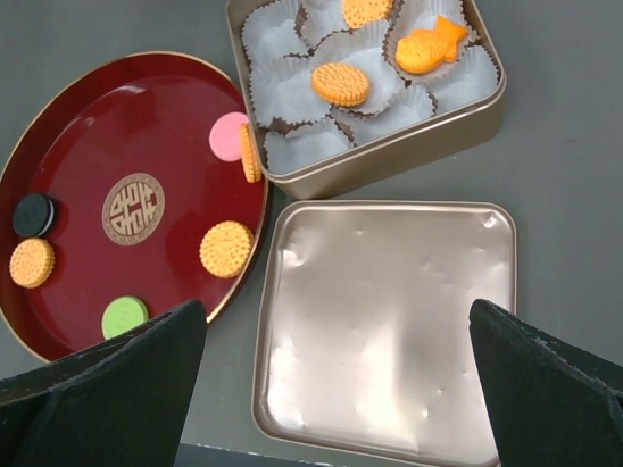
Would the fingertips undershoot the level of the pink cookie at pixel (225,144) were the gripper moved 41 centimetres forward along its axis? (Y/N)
N
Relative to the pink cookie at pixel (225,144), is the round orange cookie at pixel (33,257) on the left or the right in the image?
left
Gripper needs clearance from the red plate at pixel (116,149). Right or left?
right
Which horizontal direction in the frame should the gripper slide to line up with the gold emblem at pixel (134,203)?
left
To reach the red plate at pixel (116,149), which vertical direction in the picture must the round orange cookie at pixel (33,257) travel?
up
